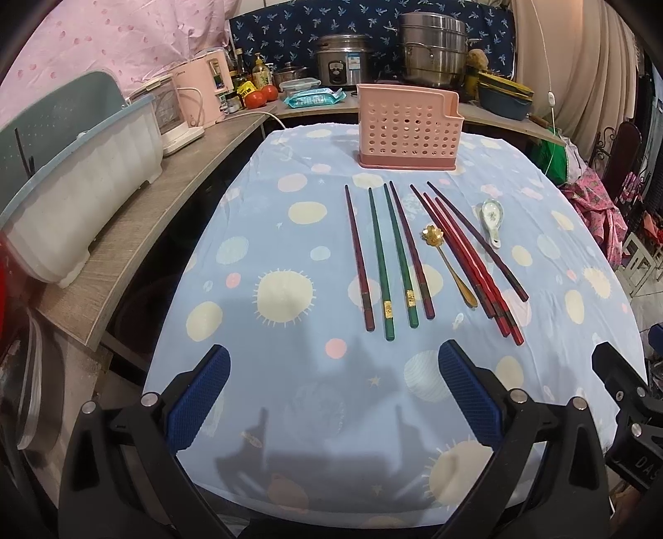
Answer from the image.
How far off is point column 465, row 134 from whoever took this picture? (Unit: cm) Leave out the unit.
54.7

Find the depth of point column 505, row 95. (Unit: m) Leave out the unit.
0.578

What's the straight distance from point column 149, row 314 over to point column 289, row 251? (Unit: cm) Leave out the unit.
44.6

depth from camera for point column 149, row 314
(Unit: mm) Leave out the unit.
486

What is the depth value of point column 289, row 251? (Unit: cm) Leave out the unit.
30.0

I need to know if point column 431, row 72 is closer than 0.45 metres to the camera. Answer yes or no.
No.

